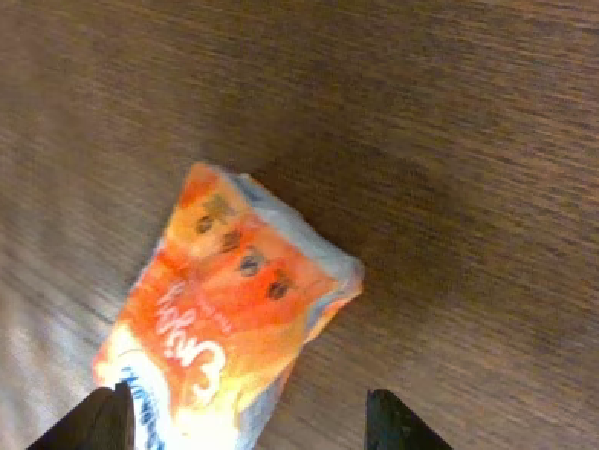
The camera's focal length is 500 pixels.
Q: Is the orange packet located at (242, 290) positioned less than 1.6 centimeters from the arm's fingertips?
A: no
